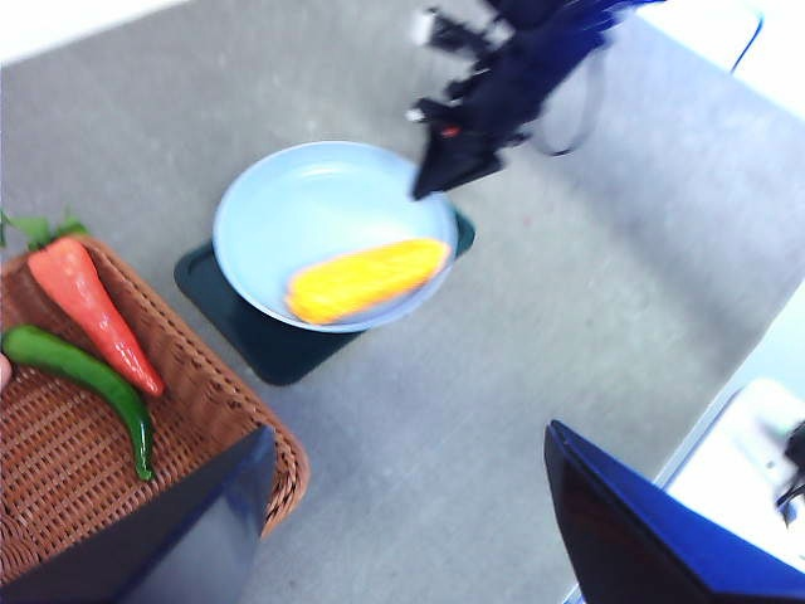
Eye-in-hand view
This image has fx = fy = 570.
If this image were rotated 180 degrees, on which side of the green pepper at (29,345) would the corn be, right or left?
Answer: left
Would pushing the green pepper at (29,345) to the right, as seen from the camera, move it toward the corn?
Answer: yes
If I poke the carrot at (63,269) on its left side, will it slide toward the centre of the photo?
Answer: yes
Hooking the carrot and towing it rightward across the picture would take it which way, away from the centre or toward the centre?
Answer: toward the centre
